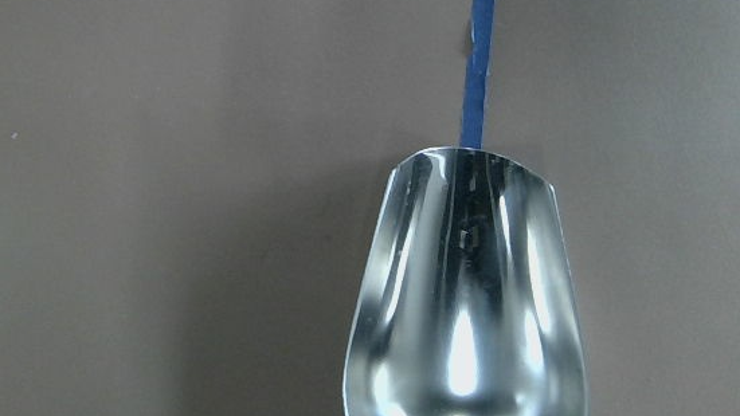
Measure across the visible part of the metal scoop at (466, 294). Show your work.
Actual size ≈ 9.0 cm
Endpoints: (360, 294), (572, 294)
Size in pixels = 572 - 360 = 212 px
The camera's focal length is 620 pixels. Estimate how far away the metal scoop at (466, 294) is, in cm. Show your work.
Depth = focal length · actual size / size in pixels = 620 · 9.0 / 212 = 26.3 cm
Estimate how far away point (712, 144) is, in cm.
27.8
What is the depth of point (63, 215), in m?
0.310
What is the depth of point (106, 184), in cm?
30.8
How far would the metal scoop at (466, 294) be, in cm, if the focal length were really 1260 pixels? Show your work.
Depth = focal length · actual size / size in pixels = 1260 · 9.0 / 212 = 53.5 cm
